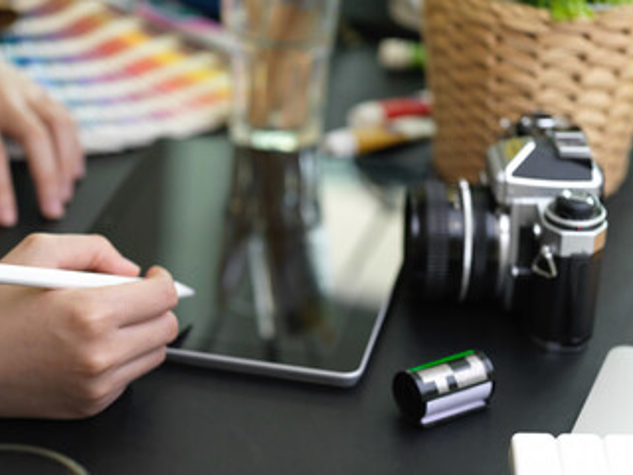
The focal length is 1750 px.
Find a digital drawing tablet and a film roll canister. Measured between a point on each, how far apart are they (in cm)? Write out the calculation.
Digital drawing tablet: at (264, 256), depth ≈ 96.5 cm
Film roll canister: at (444, 388), depth ≈ 81.6 cm
Offset in the image plane ≈ 10.3 cm
Depth offset = 96.5 − 81.6 = 14.9 cm
Distance = √(offset in the image plane² + depth offset²) = √(10.3² + 14.9²) = 18.1 cm
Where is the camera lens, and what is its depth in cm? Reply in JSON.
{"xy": [452, 240], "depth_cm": 88.1}
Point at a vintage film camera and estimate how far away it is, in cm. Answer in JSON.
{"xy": [517, 232], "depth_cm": 87.4}
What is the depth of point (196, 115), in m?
1.104
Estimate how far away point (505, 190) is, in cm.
87.7
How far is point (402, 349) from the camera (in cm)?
88.0
